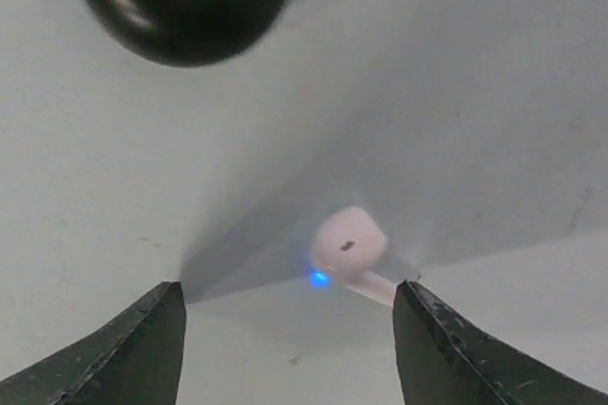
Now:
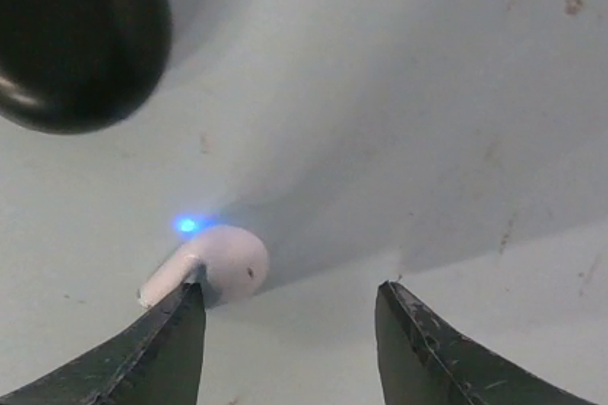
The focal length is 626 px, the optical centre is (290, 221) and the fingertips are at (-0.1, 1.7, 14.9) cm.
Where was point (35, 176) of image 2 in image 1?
[128, 110]
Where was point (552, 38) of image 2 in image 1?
out of view
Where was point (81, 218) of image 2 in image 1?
[168, 159]
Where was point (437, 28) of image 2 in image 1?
out of view
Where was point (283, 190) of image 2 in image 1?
[369, 147]
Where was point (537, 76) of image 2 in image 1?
out of view
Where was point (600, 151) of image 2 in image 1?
out of view
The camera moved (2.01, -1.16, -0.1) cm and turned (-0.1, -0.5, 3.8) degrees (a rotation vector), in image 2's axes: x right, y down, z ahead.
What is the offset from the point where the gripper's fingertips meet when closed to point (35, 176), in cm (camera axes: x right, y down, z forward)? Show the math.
In image 1: (128, 110)
Lens distortion: small
Without the rotation = (128, 110) rotated by (0.1, 0.5, -3.8) degrees = (127, 120)
Parallax in x = 127 - 35 = 92 px
Pixels from centre = 127 - 290 = -163 px
Depth = (focal length * move right - pixels from centre * move ahead) / parallax = (626 * 2.01 - (-163) * (-0.1)) / 92 = (1258.26 - 16.3) / 92 = 1241.96 / 92 = 13.5 cm
Right of the camera = (x - centre x) * depth / focal length = (35 - 290) * 13.5 / 626 = -5.5 cm
Down from the camera = (y - centre y) * depth / focal length = (176 - 221) * 13.5 / 626 = -1.0 cm
Offset = (right, down, depth) - fingertips = (-5.5, -1.0, 13.5) - (-0.1, 1.7, 14.9) = (-5.4, -2.7, -1.4) cm
If I closed now, would that point be between the fingertips? no
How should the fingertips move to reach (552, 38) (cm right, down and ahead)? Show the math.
In image 1: out of view, so can't triangulate
Estimated depth ≈ 13.9 cm
Right of the camera = (x - centre x) * depth / focal length = (552 - 290) * 13.9 / 626 = 5.8 cm
Down from the camera = (y - centre y) * depth / focal length = (38 - 221) * 13.9 / 626 = -4.1 cm
Offset = (right, down, depth) - fingertips = (5.8, -4.1, 13.9) - (-0.1, 1.7, 14.9) = (5.9, -5.8, -1.0) cm
If I closed now, would that point be between the fingertips? no
